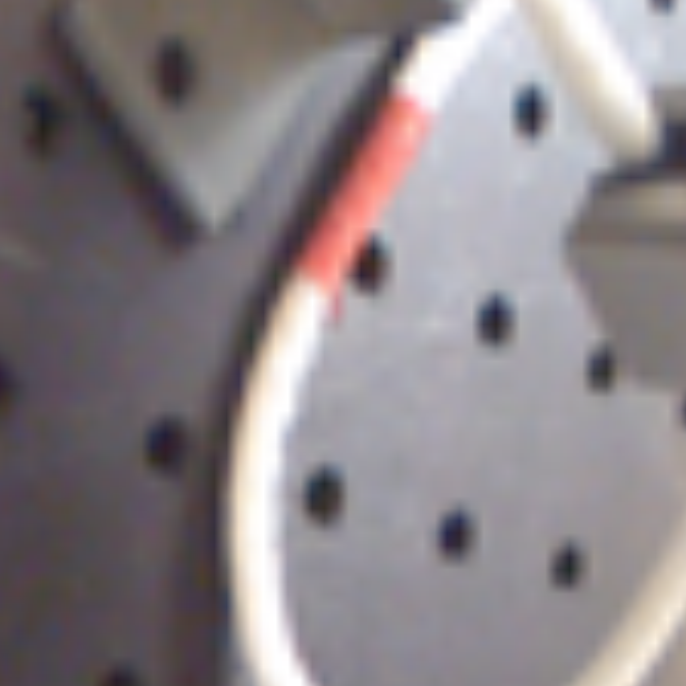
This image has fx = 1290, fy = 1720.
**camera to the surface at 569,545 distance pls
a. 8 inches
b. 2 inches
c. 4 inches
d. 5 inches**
a. 8 inches

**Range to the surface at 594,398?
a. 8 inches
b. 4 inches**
a. 8 inches

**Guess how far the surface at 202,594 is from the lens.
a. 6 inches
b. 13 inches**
a. 6 inches

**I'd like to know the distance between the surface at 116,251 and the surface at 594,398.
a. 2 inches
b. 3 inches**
b. 3 inches

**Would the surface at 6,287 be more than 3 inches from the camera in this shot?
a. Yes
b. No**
a. Yes

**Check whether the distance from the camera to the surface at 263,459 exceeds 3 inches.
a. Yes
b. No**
a. Yes

